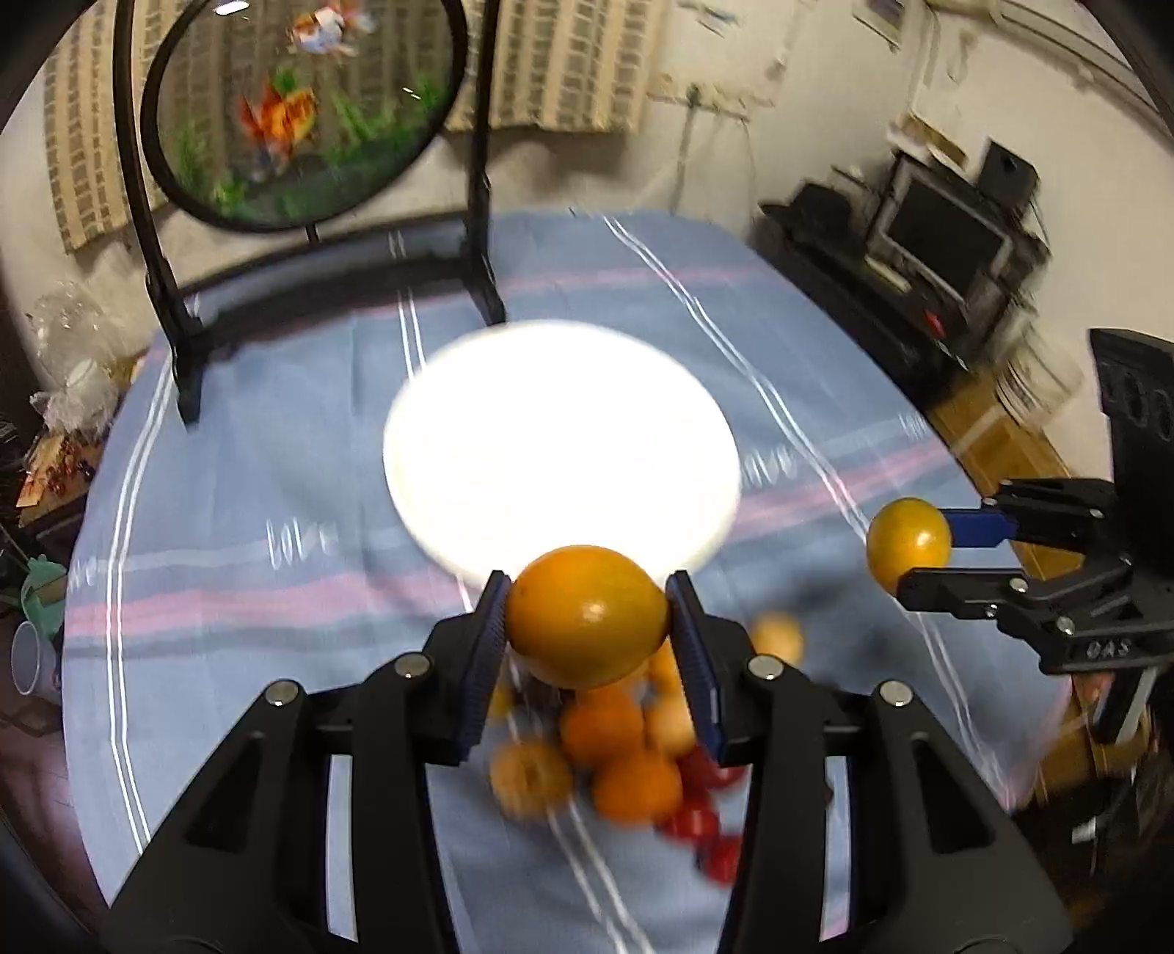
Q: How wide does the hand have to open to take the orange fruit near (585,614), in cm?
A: Approximately 3.8 cm.
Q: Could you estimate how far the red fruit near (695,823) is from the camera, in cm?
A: 17.5 cm or so.
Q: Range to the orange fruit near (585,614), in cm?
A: 9.8 cm, roughly.
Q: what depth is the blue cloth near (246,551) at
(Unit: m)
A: 0.251 m or so.
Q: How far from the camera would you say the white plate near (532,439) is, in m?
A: It's 0.346 m away.
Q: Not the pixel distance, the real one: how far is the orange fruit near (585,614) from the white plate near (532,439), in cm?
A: approx 25.7 cm
